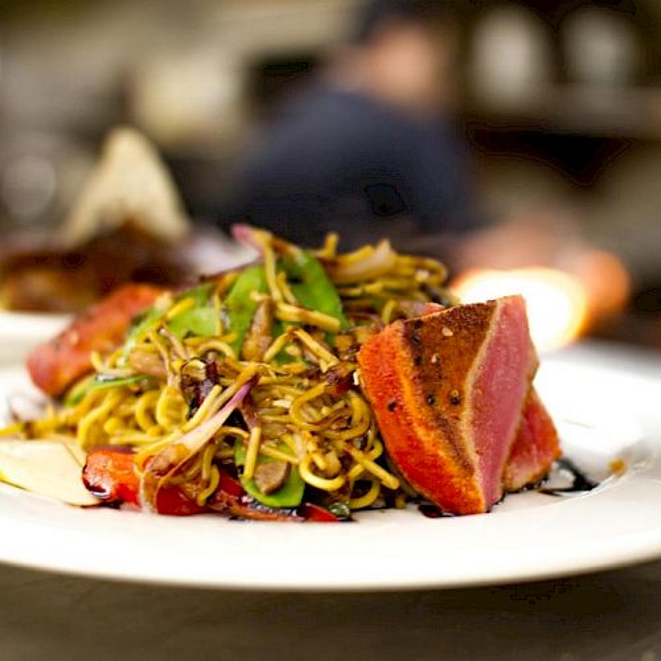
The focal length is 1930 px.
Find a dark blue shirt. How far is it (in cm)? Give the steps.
Position in the image: (350, 171)
Edges: (242, 171), (464, 173)
Apparent size = √((464 - 242)² + (173 - 171)²) = 222 px
Physical size ≈ 45.0 cm
Distance = focal length · physical size / apparent size = 1930 · 45.0 / 222 = 391.2 cm
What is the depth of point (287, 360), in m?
1.376
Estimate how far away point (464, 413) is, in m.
1.290
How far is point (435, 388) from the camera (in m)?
1.283
